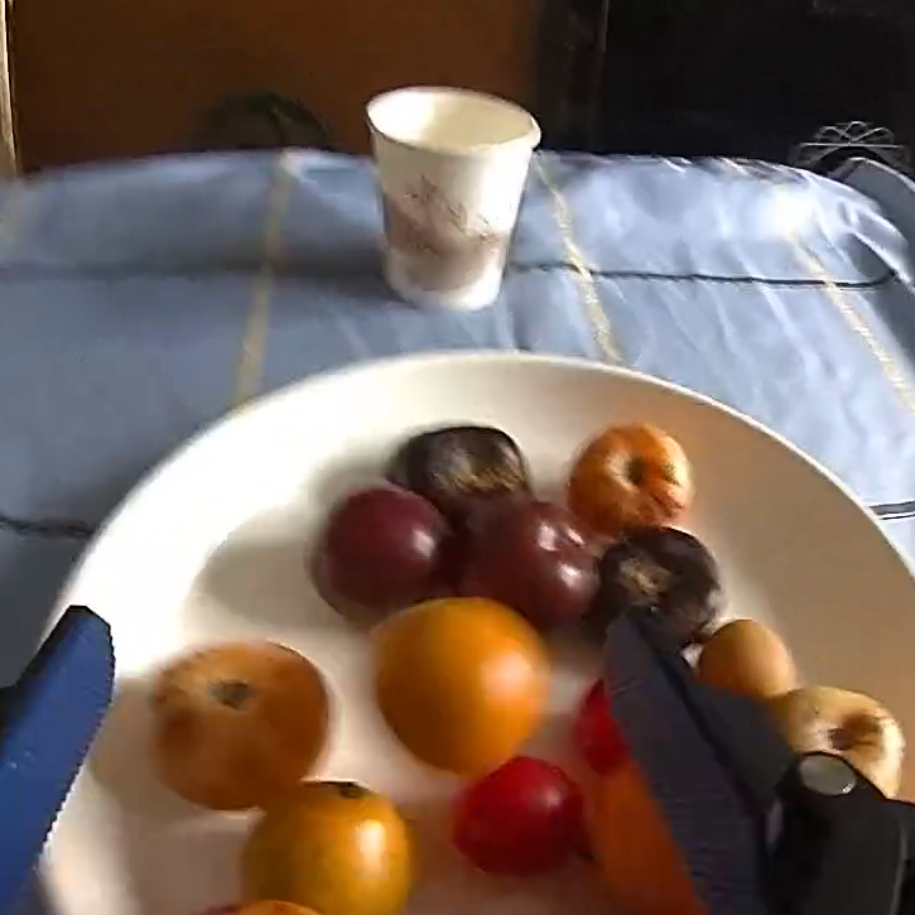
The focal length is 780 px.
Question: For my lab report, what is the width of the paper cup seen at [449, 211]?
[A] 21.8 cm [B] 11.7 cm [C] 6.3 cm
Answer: C

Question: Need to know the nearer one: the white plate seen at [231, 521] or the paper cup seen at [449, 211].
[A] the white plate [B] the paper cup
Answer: A

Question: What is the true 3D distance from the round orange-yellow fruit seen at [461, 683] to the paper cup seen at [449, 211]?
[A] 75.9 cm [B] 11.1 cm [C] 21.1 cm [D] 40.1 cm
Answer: C

